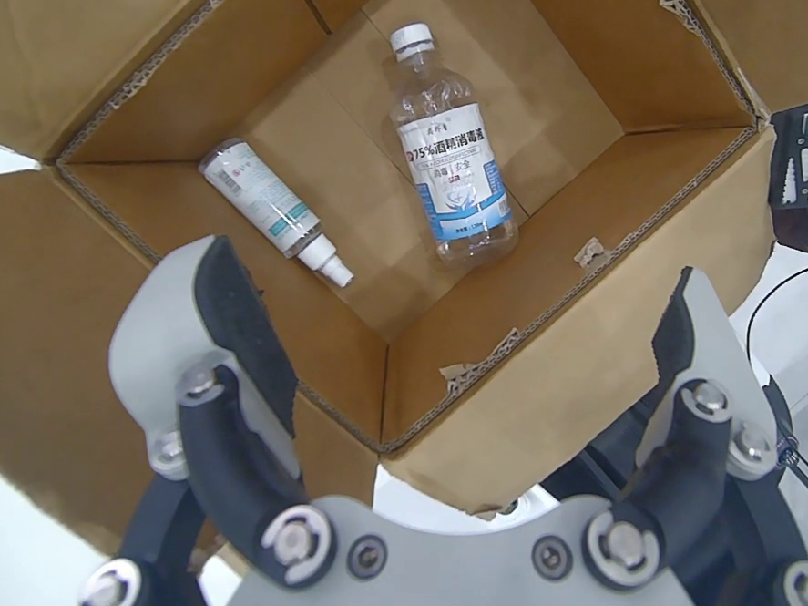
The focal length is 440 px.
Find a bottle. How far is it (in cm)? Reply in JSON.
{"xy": [442, 130], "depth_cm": 30.7}
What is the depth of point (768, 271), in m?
1.180
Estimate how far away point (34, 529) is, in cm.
39.3
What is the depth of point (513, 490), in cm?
25.4
